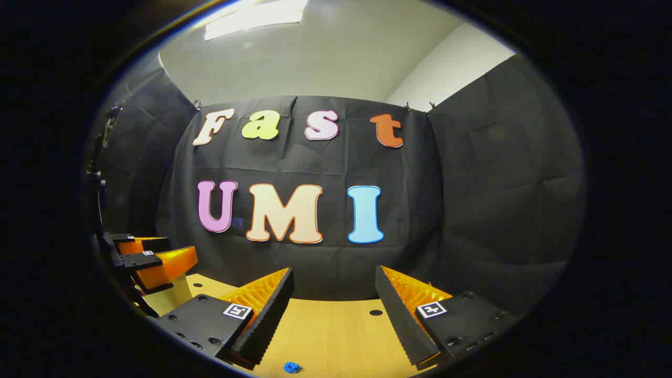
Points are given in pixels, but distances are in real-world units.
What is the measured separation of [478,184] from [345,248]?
62.6 cm

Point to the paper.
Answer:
(292, 367)

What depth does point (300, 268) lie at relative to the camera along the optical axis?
652 millimetres

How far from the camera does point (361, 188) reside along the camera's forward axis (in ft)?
2.374

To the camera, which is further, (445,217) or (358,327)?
(445,217)

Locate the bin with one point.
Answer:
[168,296]

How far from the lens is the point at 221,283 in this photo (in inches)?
26.43

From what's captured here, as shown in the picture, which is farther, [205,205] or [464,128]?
[205,205]

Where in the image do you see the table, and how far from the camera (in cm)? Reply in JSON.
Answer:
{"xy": [336, 330], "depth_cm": 43.0}

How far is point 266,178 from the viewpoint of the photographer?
2.424 ft

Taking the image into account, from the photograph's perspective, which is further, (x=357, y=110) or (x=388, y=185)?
(x=357, y=110)

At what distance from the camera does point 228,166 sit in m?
0.754

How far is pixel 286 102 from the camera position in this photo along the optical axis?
88.7 centimetres

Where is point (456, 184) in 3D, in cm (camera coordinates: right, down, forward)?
(55.8, -11.1, 62.9)

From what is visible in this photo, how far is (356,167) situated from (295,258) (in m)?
0.519

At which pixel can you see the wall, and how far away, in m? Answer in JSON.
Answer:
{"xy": [472, 173], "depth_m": 0.532}

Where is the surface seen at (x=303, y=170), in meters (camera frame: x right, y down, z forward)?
(-0.128, -0.178, 0.754)

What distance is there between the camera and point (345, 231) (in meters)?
0.683

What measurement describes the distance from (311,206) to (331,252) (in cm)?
22.4

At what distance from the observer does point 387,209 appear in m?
0.707

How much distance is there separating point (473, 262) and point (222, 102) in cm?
189.5
